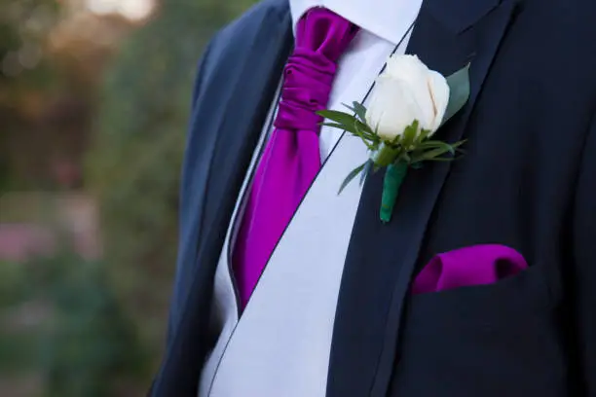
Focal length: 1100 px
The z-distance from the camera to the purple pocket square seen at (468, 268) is 91.8 centimeters.
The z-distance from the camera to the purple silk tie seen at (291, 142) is 111.0 centimeters.
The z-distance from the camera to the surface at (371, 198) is 97.7 centimeters.
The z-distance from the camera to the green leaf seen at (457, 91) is 94.2 centimeters.
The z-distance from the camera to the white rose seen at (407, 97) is 93.0 centimeters.
